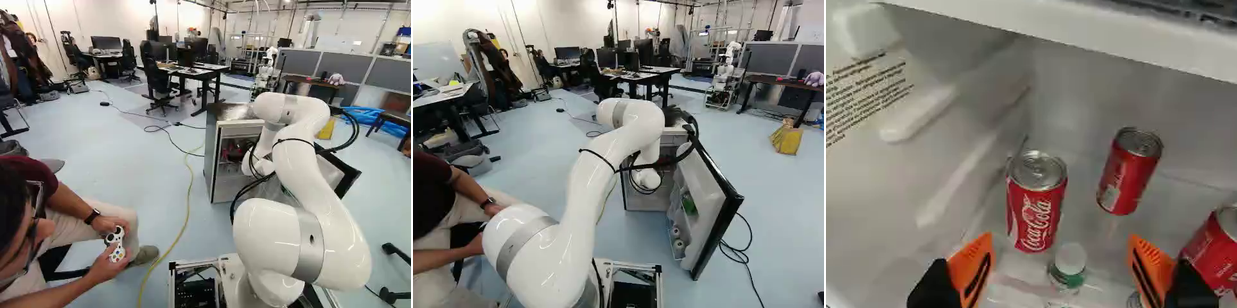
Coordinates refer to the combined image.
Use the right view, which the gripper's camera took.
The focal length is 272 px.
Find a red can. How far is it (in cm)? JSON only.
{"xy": [1034, 209], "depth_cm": 25.0}
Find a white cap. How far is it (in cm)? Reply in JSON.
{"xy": [1067, 261], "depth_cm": 34.5}
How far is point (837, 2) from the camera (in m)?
0.114
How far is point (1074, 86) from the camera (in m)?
0.402
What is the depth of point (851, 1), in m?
0.119
